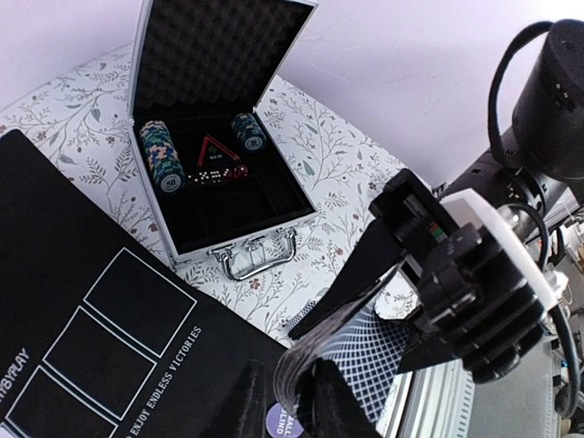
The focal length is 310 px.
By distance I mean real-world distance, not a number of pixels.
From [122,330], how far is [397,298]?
1.231ft

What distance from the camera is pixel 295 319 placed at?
35.6 cm

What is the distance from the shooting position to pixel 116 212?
33.1 cm

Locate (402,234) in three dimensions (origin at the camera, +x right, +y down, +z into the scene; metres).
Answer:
(0.053, 0.009, 0.138)

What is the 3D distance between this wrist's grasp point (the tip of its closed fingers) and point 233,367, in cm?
23.1

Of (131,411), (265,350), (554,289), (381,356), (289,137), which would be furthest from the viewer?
(289,137)

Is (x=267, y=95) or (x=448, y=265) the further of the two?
(x=267, y=95)

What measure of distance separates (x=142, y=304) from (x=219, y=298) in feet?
0.29

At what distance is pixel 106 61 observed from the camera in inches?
17.84

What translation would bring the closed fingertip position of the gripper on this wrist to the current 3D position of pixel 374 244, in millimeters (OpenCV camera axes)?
(40, -38, 49)

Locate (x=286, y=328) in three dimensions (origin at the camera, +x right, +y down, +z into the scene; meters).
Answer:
(-0.002, 0.132, 0.347)

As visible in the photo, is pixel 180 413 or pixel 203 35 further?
pixel 203 35

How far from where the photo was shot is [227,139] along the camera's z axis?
45.3 centimetres

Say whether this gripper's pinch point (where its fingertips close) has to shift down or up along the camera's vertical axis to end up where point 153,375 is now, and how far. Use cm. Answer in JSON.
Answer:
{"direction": "down", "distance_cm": 10.3}

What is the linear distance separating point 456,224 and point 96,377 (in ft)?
1.03

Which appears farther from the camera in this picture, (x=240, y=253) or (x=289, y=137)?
(x=289, y=137)

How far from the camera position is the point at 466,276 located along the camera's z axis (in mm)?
65

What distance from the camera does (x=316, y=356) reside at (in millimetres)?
88

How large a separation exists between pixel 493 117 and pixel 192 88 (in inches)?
14.66

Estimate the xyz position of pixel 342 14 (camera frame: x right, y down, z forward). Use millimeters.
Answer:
(112, -421, 554)

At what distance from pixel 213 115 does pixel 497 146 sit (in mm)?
393

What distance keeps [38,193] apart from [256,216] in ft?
0.91

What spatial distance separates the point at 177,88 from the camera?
0.37m

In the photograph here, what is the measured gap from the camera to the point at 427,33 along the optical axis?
0.51 m

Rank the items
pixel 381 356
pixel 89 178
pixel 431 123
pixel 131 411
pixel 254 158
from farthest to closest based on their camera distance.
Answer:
pixel 431 123, pixel 254 158, pixel 89 178, pixel 131 411, pixel 381 356

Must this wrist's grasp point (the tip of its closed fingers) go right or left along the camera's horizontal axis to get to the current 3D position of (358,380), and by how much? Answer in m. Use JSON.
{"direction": "right", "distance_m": 0.026}

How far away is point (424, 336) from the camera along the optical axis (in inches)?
5.27
